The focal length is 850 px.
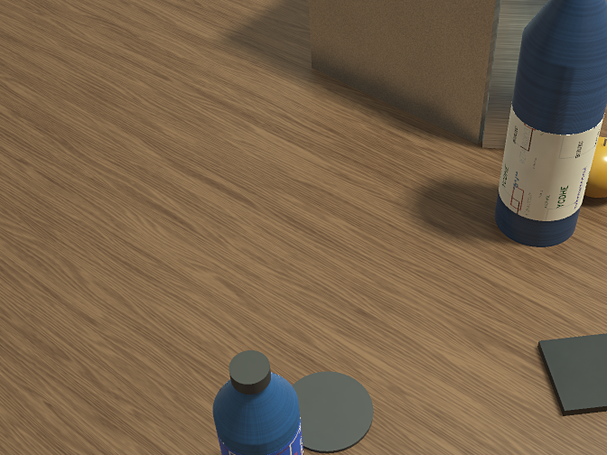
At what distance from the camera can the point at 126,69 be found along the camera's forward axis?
3.913 feet

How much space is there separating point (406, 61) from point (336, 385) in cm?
43.7

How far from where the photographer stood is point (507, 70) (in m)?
0.951

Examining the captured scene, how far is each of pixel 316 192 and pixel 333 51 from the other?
23.1 centimetres

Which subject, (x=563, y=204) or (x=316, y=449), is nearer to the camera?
(x=316, y=449)

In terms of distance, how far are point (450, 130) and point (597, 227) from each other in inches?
8.80

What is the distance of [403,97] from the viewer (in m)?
1.084

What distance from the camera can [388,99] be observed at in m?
1.104

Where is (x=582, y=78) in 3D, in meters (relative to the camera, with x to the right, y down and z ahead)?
(0.249, -0.133, 0.762)

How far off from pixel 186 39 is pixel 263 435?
75.8 centimetres

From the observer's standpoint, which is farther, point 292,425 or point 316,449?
point 316,449

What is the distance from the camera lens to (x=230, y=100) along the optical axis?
1130 millimetres

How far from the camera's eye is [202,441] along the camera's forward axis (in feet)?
2.529

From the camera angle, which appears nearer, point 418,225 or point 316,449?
point 316,449

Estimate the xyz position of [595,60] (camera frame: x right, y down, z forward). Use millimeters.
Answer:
(257, -147, 752)

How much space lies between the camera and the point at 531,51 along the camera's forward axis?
0.772 metres

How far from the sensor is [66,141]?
108.7 centimetres
